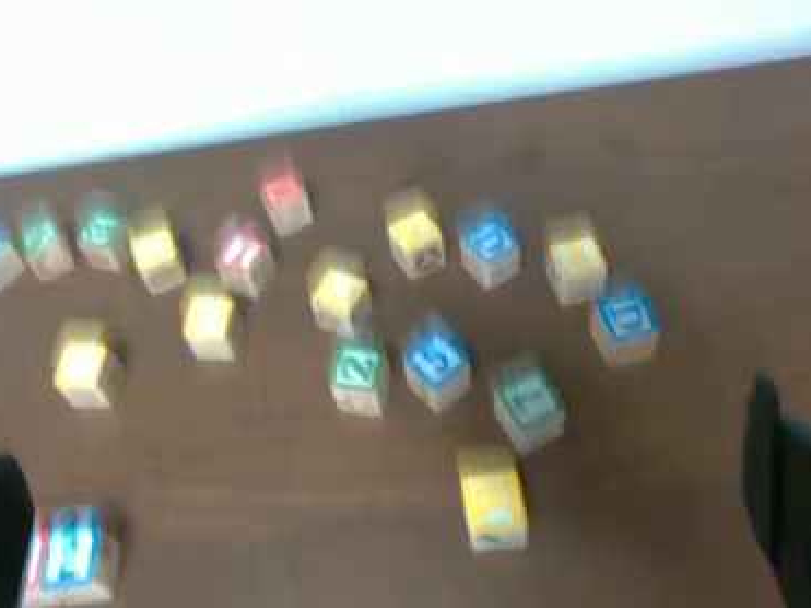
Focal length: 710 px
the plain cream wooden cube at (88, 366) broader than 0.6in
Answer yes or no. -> yes
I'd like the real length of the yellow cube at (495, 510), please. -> 2.3in
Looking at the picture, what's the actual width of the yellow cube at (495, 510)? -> 1.2in
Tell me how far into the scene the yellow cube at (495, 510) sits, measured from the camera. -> 14.7in
